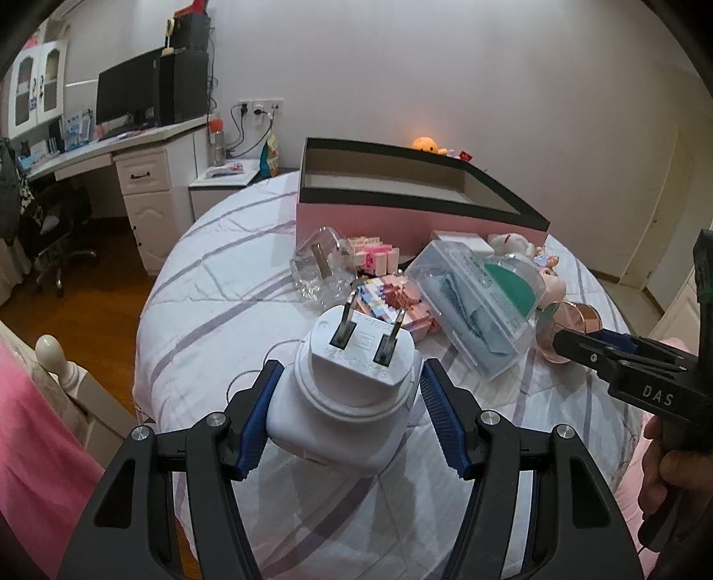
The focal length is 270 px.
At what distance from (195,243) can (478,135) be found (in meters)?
1.591

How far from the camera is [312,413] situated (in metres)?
0.083

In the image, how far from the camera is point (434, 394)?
0.094m

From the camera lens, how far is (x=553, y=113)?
3.495 ft

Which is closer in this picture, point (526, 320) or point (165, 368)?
point (165, 368)

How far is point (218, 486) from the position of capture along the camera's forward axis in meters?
0.047

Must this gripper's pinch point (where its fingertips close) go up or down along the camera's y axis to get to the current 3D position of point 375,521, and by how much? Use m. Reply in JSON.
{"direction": "down", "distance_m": 0.065}

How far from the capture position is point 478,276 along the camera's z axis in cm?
15.7

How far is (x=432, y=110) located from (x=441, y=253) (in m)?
1.443

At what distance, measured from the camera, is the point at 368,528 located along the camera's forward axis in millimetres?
87

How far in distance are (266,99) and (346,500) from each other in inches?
61.05

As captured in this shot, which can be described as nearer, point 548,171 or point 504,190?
point 504,190

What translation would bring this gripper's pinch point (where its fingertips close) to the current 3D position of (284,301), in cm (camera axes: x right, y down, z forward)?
(-4.4, -2.9, 5.3)

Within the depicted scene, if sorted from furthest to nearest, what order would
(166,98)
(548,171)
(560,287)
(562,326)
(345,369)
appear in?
(548,171) → (166,98) → (560,287) → (562,326) → (345,369)

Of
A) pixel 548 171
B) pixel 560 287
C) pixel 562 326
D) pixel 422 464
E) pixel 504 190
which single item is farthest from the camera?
pixel 548 171

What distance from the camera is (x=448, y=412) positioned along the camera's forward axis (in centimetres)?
7.9

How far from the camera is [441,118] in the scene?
1.202 m

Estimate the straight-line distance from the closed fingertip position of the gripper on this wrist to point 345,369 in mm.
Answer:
53

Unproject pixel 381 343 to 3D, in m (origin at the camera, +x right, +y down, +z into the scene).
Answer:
(0.010, 0.016, 0.089)

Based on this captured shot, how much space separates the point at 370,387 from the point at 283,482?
2.72 inches

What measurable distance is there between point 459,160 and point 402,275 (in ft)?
1.138

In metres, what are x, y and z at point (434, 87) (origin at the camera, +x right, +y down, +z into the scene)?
(0.441, -1.073, 1.084)

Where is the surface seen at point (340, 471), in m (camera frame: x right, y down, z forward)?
(-0.003, 0.062, 0.082)

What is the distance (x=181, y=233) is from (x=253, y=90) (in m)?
0.819

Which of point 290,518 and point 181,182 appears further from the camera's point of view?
point 181,182

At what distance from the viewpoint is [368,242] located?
0.690 feet

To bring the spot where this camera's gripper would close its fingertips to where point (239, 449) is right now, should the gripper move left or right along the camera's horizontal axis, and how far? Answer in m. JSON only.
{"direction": "left", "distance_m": 0.031}
